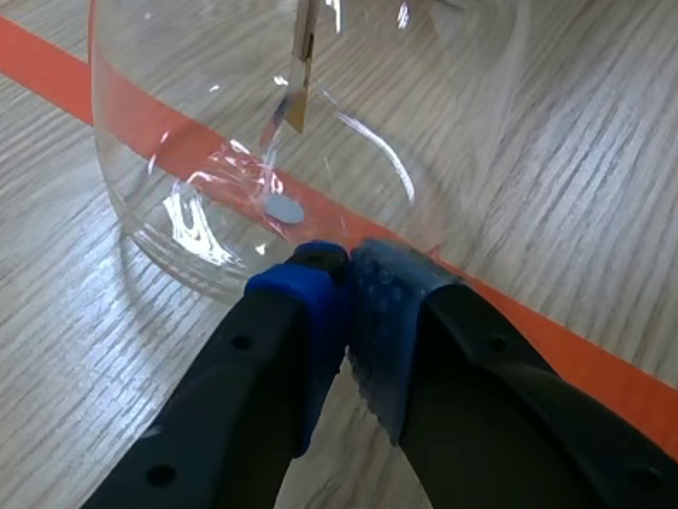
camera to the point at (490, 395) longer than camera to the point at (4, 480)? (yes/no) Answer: no
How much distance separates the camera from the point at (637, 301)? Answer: 7.3 in
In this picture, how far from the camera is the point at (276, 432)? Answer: 3.7 in
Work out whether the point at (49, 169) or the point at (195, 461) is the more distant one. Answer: the point at (49, 169)
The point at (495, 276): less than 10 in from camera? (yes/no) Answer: yes
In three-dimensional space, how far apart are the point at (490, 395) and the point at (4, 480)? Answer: 4.0 in
